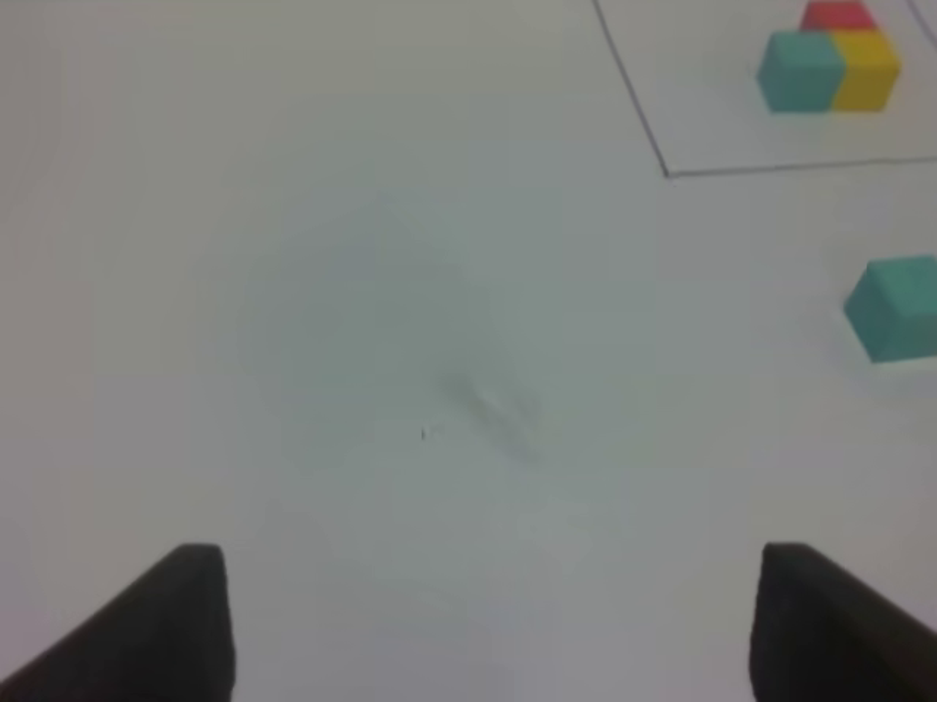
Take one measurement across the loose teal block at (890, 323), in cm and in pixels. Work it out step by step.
Real span ≈ 5.4 cm
Opposite edges: (890, 258), (890, 361)
Span in pixels = 361 − 258 = 103 px
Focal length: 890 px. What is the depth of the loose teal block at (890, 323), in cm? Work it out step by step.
Depth = focal length × real span / span in pixels = 890 × 5.4 / 103 = 46.7 cm
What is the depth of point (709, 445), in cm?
43.9
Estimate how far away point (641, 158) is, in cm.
57.2
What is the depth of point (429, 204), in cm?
53.9
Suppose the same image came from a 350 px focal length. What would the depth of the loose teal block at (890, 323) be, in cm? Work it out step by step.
Depth = focal length × real span / span in pixels = 350 × 5.4 / 103 = 18.3 cm
